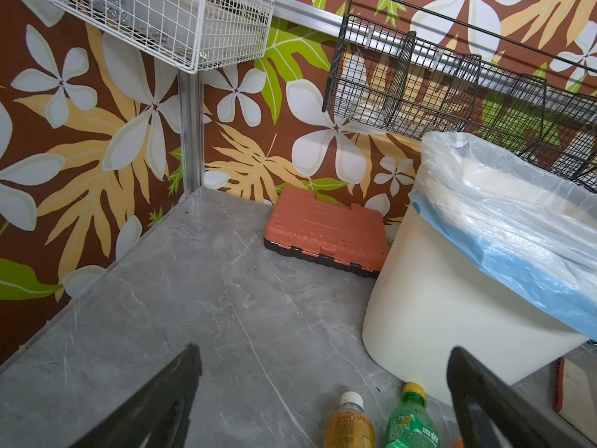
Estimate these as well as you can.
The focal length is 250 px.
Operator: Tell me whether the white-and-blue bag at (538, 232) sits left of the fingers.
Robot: no
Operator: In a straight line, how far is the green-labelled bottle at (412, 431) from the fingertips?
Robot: My estimate: 28.1 centimetres.
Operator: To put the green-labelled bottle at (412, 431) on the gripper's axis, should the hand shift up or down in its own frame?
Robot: You'd move down.
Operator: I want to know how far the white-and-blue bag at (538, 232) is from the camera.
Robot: That's 19.6 centimetres.
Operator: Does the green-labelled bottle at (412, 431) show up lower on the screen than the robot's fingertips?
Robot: Yes.
